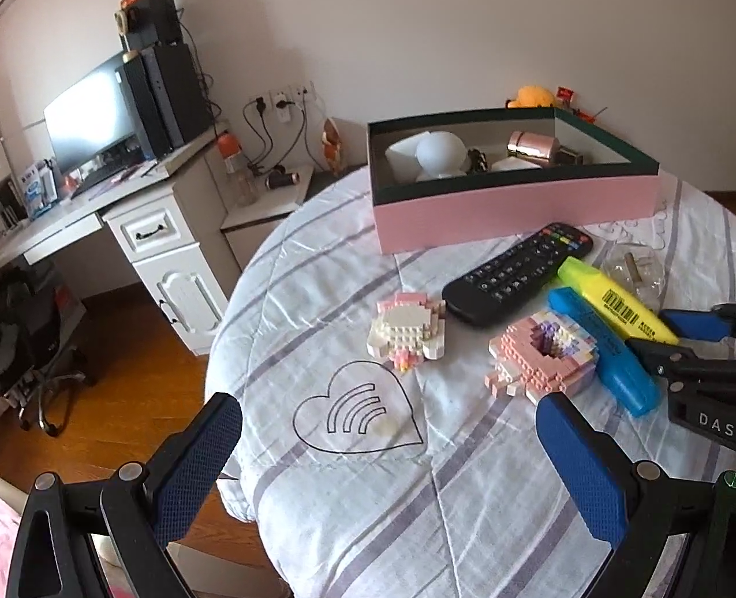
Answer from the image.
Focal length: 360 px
> Give the pixel coordinates of a round counter. It may not be in the frame, in which case answer "n/a".
<452, 518>
> Give the depth of the surface at <467, 100> relative to the camera. Measure in cm.
119.7
> Let me know the depth of the black remote. Measure in cm. It may not be in the frame, in which case answer "n/a".
22.8
> Where in the image do you see a warm wooden floor, and how far from the camera (in cm)? It may not be in the frame, in which case answer "n/a".
<128, 374>, 129.2 cm
> Is the white desk at pixel <105, 201> more than 130 cm from where the picture was taken? It may not be in the frame, in which case answer "n/a".
no
